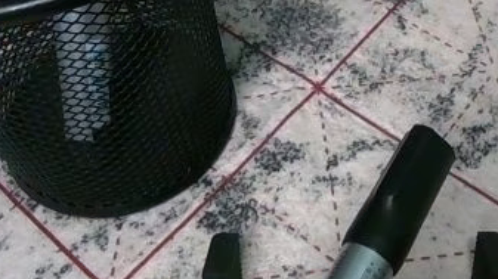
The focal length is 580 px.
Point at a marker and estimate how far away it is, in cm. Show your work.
Position in the image: (384, 229)
Edge pixels: (343, 249), (393, 275)
Apparent size = sqrt((393 - 343)**2 + (275 - 249)**2) = 56 px
Physical size ~ 1.7 cm
Depth = focal length * physical size / apparent size = 580 * 1.7 / 56 = 17.6 cm
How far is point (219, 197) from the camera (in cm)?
19.8
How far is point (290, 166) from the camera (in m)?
0.206
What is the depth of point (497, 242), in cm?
17.5
